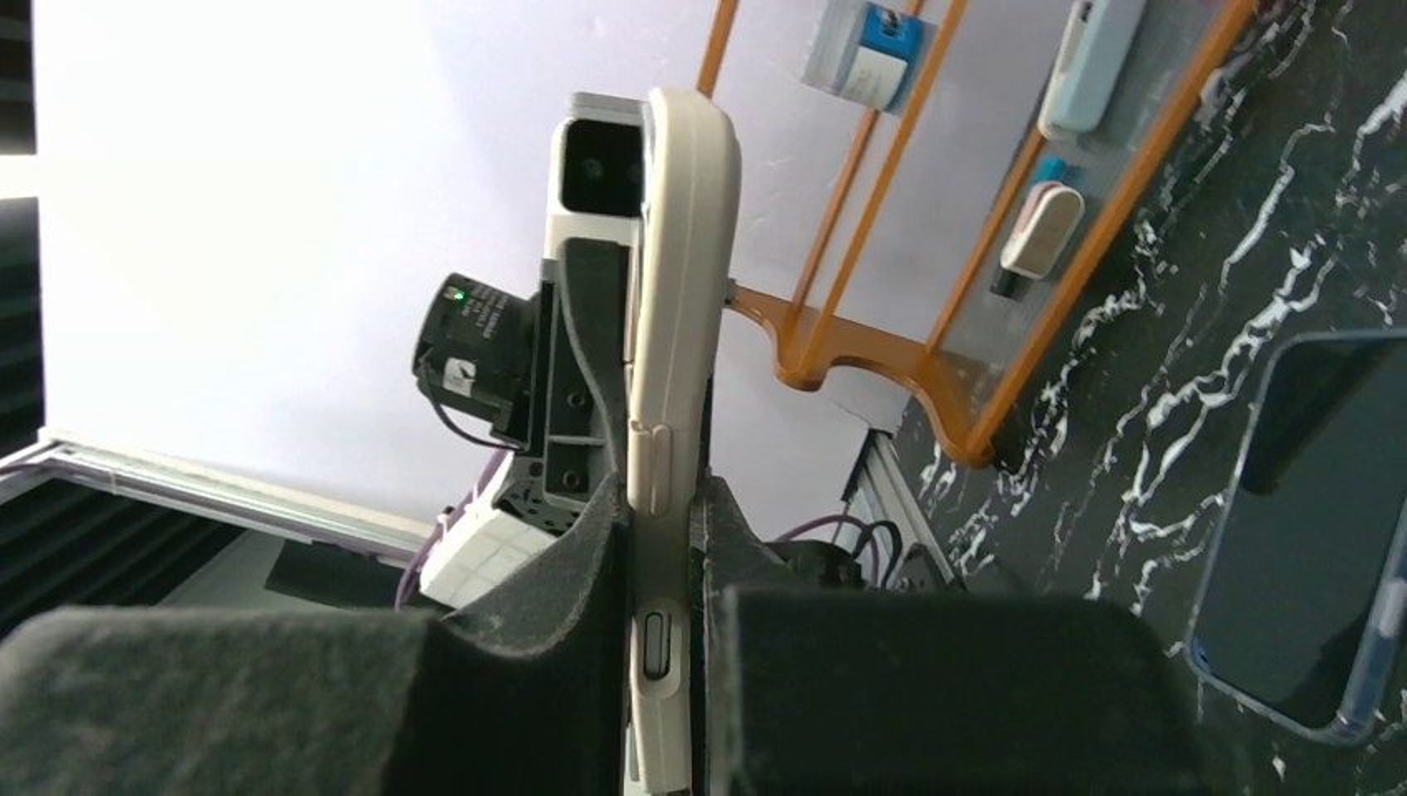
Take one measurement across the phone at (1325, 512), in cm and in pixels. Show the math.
Physical span: about 15.0 cm
Opposite edges: (1272, 718), (1373, 331)
Span in pixels = sqrt((1373 - 1272)^2 + (718 - 331)^2) = 400 px
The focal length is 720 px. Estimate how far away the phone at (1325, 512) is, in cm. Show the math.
Depth = focal length * physical span / span in pixels = 720 * 15.0 / 400 = 27.0 cm
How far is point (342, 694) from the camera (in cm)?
3.2
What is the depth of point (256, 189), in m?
0.74
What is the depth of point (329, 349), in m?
0.80
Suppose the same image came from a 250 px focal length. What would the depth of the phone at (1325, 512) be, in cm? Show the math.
Depth = focal length * physical span / span in pixels = 250 * 15.0 / 400 = 9.4 cm
